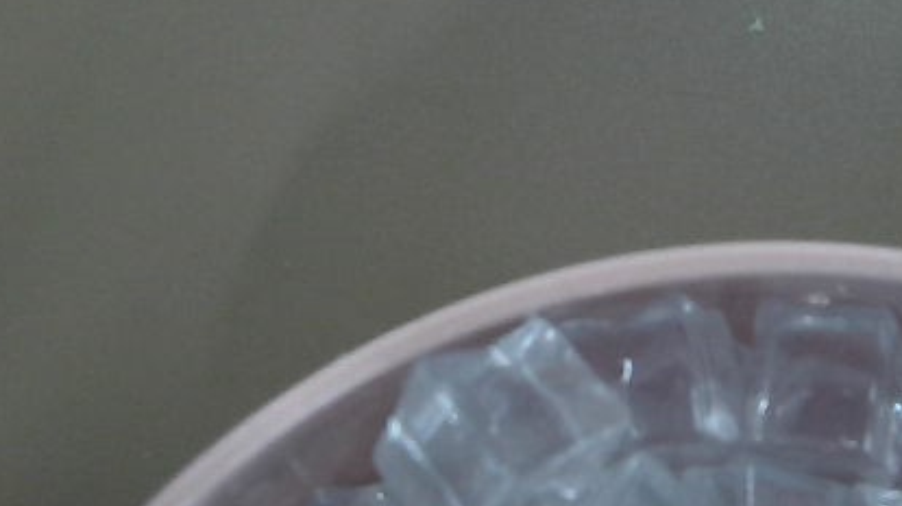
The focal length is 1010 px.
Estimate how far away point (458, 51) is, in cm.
21.2
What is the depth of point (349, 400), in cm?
19.5
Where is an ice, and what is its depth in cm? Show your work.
Position in the image: (502, 430)
Opposite edges: (390, 492), (597, 380)
Size in pixels = √((597 - 390)² + (492 - 380)²) = 235 px
Physical size ≈ 3.5 cm
Distance = focal length × physical size / size in pixels = 1010 × 3.5 / 235 = 15.0 cm
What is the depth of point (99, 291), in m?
0.210
